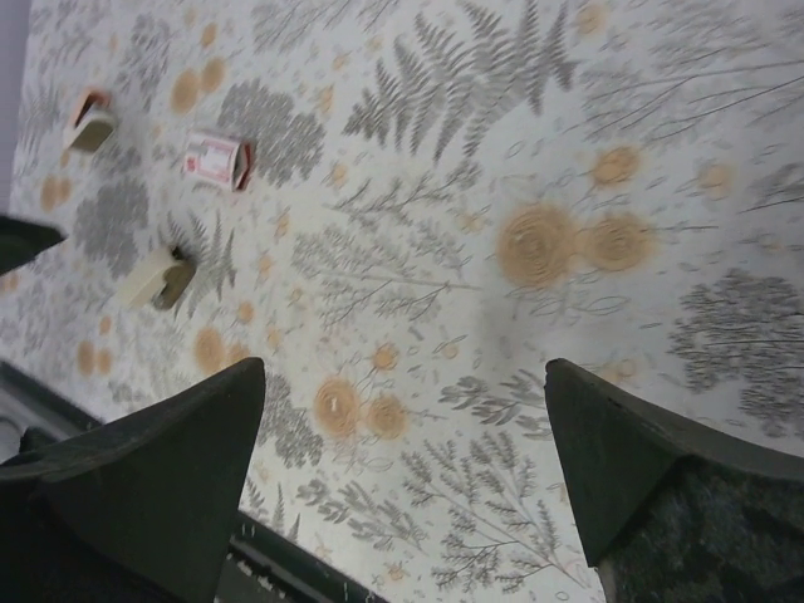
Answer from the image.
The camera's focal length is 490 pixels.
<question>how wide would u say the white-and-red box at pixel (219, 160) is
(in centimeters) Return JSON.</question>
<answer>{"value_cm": 3.8}</answer>
